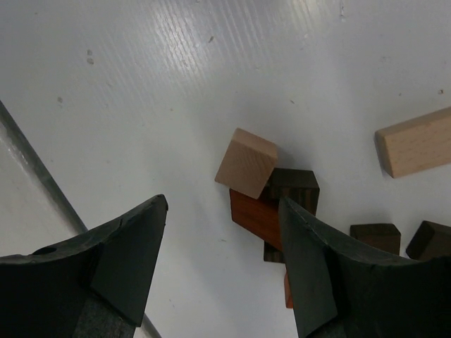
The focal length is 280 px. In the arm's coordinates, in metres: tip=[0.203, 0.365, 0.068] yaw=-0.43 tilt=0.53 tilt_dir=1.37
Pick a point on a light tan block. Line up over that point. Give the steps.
Light tan block: pixel (249, 160)
Going straight down, the gripper lands at: (228, 182)
Gap right in the image ~ 0.013 m
Gap up in the image ~ 0.016 m
Image right, in the arm's axes = (cos(yaw), sin(yaw)) = (cos(-0.43), sin(-0.43)) = (0.909, -0.417)
Image up, in the arm's axes = (-sin(yaw), cos(yaw)) = (0.417, 0.909)
Move = gap right * image right + gap up * image up = 0.013 * (0.909, -0.417) + 0.016 * (0.417, 0.909) = (0.018, 0.009) m
Target = tip + move = (0.203, 0.365) + (0.018, 0.009) = (0.221, 0.374) m
Length of the move = sqrt(0.018**2 + 0.009**2) = 0.02012 m
Lined up before moving (within 0.02 m)? 0.02012 >= 0.02, so no
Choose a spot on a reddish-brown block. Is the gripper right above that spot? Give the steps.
Reddish-brown block: pixel (257, 215)
Going straight down, the gripper lands at: (228, 182)
Gap right in the image ~ 0.018 m
Gap up in the image ~ -0.026 m
Image right, in the arm's axes = (cos(yaw), sin(yaw)) = (cos(-0.43), sin(-0.43)) = (0.909, -0.417)
Image up, in the arm's axes = (-sin(yaw), cos(yaw)) = (0.417, 0.909)
Move = gap right * image right + gap up * image up = 0.018 * (0.909, -0.417) + (-0.026) * (0.417, 0.909) = (0.006, -0.031) m
Target = tip + move = (0.203, 0.365) + (0.006, -0.031) = (0.209, 0.334) m
Length of the move = sqrt(0.006**2 + (-0.031)**2) = 0.032 m
Lined up (within 0.02 m)? 0.032 >= 0.02, so no
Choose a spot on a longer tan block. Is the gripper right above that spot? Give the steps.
Longer tan block: pixel (414, 146)
Going straight down, the gripper lands at: (228, 182)
Gap right in the image ~ 0.109 m
Gap up in the image ~ 0.024 m
Image right, in the arm's axes = (cos(yaw), sin(yaw)) = (cos(-0.43), sin(-0.43)) = (0.909, -0.417)
Image up, in the arm's axes = (-sin(yaw), cos(yaw)) = (0.417, 0.909)
Move = gap right * image right + gap up * image up = 0.109 * (0.909, -0.417) + 0.024 * (0.417, 0.909) = (0.109, -0.024) m
Target = tip + move = (0.203, 0.365) + (0.109, -0.024) = (0.312, 0.341) m
Length of the move = sqrt(0.109**2 + (-0.024)**2) = 0.112 m
Lined up (within 0.02 m)? 0.112 >= 0.02, so no
